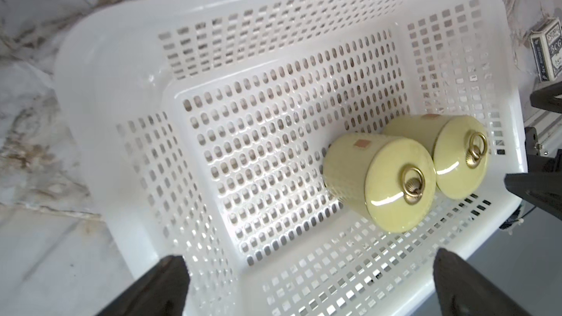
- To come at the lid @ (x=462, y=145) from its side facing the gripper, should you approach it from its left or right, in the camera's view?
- Left
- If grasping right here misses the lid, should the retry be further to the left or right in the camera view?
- Right
